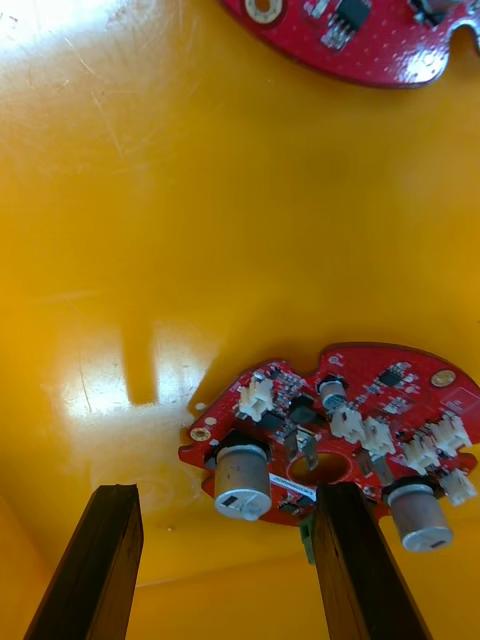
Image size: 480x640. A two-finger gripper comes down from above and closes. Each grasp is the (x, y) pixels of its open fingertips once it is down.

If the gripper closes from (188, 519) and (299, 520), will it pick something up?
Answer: No

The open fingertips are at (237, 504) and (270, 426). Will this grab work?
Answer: Yes

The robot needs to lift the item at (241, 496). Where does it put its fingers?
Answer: [[180, 466], [306, 466]]

